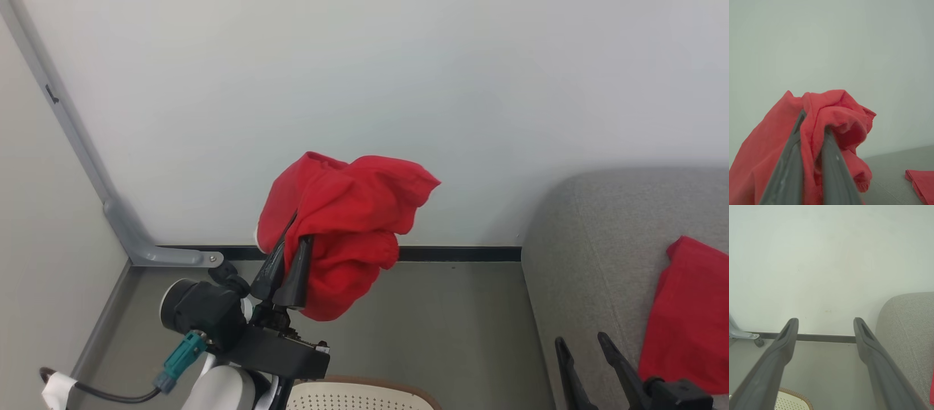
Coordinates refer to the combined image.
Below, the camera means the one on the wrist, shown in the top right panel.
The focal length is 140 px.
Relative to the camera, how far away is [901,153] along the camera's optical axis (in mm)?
867

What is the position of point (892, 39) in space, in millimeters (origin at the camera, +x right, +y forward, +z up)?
(315, 776, 327)

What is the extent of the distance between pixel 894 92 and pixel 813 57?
0.520 metres

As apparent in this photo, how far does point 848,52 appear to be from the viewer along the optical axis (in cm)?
67.0

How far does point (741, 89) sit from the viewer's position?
47.8 centimetres

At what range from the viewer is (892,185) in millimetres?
553

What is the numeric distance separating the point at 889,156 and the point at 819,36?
28.67 inches

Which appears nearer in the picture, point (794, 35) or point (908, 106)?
point (794, 35)

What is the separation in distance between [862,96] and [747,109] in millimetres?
555

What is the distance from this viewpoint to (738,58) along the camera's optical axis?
1.507 ft

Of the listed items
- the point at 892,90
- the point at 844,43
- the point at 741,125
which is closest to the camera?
the point at 741,125

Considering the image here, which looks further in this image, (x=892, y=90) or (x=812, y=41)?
(x=892, y=90)

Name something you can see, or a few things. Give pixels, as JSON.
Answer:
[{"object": "fabric", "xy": [838, 108]}]

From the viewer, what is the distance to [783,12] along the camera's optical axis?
0.505m

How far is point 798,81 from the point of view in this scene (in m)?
0.581

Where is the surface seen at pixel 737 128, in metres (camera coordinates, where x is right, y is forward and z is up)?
(-0.365, 0.488, -0.101)

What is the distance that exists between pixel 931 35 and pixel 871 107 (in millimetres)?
565

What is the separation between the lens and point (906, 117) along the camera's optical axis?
3.063ft
